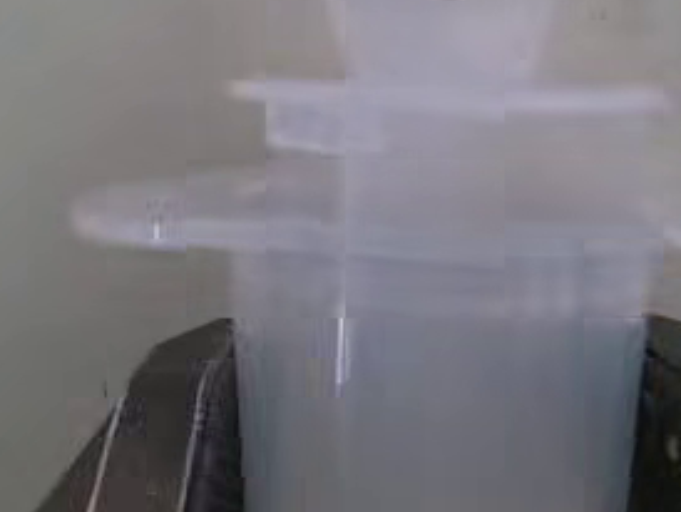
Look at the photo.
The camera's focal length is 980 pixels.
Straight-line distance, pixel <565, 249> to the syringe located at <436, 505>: 0.022 metres.
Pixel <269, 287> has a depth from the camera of 0.080 metres.
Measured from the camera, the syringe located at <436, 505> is 0.076 metres away.
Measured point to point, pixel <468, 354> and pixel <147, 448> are 0.025 metres apart.
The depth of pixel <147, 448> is 0.072 metres.
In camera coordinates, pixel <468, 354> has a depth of 0.074 metres.
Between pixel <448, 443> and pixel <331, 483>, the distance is 0.010 metres.
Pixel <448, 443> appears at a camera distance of 0.075 metres.
